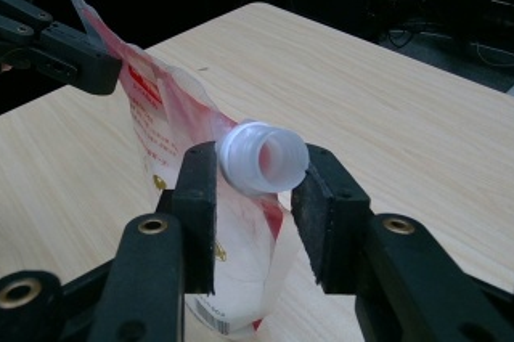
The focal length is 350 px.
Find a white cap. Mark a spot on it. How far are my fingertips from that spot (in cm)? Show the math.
Where the fingertips would meet: at (253, 169), depth ≈ 11.2 cm
White cap: at (262, 153), depth ≈ 7.9 cm
Forward = object depth − fingertip depth = 7.9 − 11.2 = -3.3 cm
Right of the fingertips ≈ -0.1 cm
Down from the fingertips ≈ -0.6 cm
Total distance = √(forward² + right² + down²) = √((-3.3)² + (-0.1)² + (-0.6)²) = 3.4 cm
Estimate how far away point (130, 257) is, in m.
0.059
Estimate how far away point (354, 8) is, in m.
1.462
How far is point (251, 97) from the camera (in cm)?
43.6
